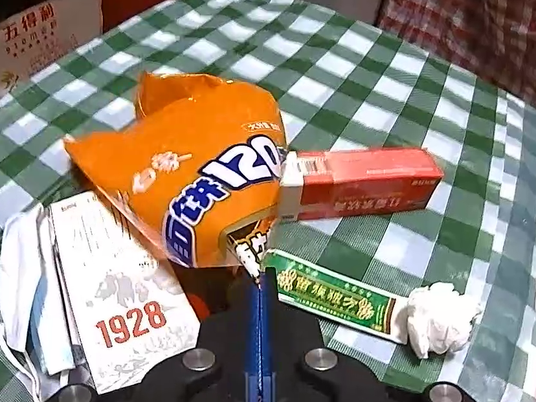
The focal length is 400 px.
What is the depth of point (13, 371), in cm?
15.9
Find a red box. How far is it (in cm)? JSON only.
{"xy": [361, 182], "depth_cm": 22.3}
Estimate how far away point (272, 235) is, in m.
0.231
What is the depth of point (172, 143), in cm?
16.9
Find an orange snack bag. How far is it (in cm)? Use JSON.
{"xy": [193, 182], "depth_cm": 14.6}
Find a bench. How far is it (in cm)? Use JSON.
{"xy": [386, 71], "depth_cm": 36.9}
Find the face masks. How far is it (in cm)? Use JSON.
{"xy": [24, 278], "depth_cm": 15.9}
